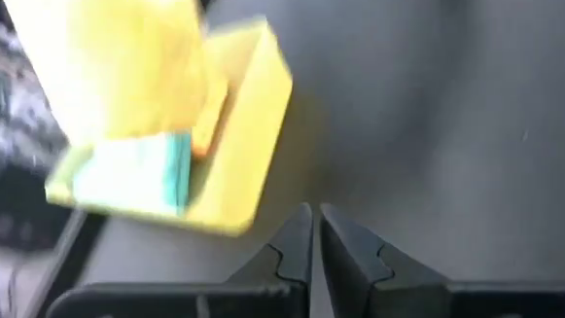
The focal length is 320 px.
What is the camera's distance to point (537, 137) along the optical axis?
18.9cm

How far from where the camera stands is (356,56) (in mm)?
302

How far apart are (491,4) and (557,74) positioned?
8.8cm

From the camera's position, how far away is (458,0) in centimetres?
27.1

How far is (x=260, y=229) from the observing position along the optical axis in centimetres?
26.3

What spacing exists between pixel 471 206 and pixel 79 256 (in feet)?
1.344

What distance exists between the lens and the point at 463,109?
0.222 m

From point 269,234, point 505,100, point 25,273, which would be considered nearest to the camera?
point 505,100

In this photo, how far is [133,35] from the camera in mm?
167

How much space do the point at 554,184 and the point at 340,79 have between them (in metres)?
0.182

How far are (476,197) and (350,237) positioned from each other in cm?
15.4

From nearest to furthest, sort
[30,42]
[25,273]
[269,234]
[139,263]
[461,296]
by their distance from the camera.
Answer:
[461,296] < [30,42] < [269,234] < [139,263] < [25,273]

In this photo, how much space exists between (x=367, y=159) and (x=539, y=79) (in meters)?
0.124

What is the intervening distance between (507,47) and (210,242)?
28.4cm

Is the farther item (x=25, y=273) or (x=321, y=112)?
(x=25, y=273)

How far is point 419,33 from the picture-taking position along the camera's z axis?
0.276 metres

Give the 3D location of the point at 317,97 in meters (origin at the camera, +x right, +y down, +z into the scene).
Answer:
(0.033, -0.058, 0.302)

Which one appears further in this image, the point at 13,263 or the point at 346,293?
the point at 13,263

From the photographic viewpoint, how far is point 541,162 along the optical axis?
0.182 metres

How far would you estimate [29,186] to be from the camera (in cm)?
200.9

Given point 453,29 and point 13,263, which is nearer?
point 453,29

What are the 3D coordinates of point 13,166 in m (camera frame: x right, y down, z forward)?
(-1.685, 0.049, 1.968)

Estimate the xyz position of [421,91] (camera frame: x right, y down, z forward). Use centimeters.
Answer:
(11.0, -5.3, 24.7)
